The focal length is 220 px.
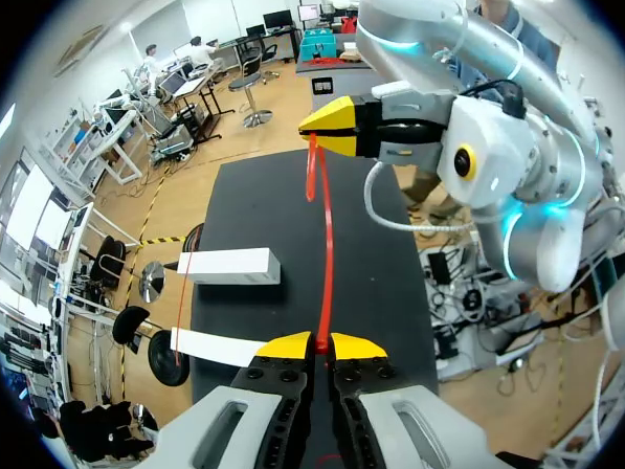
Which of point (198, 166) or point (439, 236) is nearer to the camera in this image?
point (439, 236)

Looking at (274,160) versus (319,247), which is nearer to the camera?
(319,247)

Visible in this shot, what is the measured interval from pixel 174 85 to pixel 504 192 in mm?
2747

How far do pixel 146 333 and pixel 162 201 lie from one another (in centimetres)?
135.6

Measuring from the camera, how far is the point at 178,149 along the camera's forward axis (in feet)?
7.250

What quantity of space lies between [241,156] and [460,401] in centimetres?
272.5

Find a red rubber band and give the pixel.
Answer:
[328,255]

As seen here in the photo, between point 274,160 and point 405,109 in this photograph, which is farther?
point 274,160

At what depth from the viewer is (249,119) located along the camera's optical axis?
234.9cm

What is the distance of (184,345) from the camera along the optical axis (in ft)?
1.412

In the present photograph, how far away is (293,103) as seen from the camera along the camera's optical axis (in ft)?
8.102

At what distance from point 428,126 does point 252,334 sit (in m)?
0.588

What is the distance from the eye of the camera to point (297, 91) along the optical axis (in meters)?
2.632

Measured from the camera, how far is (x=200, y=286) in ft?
2.042

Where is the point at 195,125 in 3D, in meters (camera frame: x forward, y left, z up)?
(2.290, 1.507, 1.392)

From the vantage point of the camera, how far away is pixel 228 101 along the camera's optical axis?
284.2cm

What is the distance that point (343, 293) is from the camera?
0.563 meters

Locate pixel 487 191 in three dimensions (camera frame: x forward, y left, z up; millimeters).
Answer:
(120, -124, 32)
